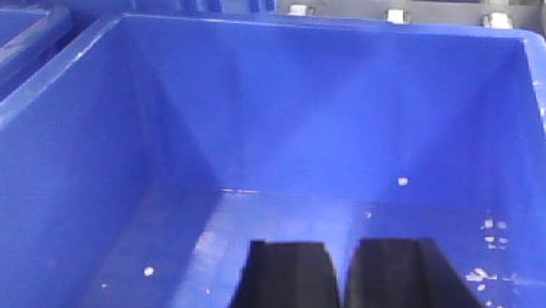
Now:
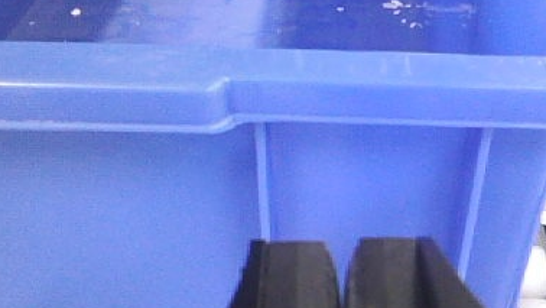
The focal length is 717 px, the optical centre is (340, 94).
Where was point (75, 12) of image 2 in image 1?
[149, 271]
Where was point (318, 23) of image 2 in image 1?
hidden
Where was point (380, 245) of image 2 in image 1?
on the gripper
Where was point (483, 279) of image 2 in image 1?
out of view
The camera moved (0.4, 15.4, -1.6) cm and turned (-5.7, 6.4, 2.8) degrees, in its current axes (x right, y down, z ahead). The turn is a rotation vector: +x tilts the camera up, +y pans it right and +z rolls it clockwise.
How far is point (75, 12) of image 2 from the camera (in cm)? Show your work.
Match in image 1: (149, 271)
Lens distortion: small
Corrected for the turn = (149, 271) rotated by (5.7, -6.4, -2.8) degrees = (73, 213)
Shift in y = 213 − 12 = 201 px
Pixels from centre = 213 − 94 = 119 px
Depth = (focal length × move down − pixels from centre × move ahead) ÷ shift = (717 × 15.4 − 119 × (-1.6)) ÷ 201 = (11041.8 − (-190.4)) ÷ 201 = 11232.2 ÷ 201 = 55.9 cm
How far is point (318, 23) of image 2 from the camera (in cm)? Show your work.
Match in image 1: hidden, so can't triangulate
Estimated depth ≈ 56.5 cm
